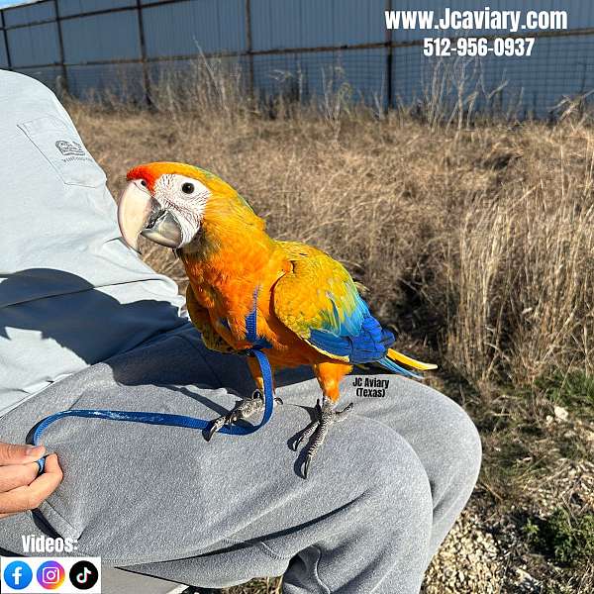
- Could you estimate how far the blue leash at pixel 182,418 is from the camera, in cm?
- 78.0 cm
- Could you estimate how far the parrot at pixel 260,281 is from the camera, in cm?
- 76.1 cm
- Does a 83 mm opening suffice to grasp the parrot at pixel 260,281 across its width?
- no
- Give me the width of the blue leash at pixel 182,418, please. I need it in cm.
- 1.2 cm
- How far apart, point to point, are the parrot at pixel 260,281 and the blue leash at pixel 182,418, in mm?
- 138 mm
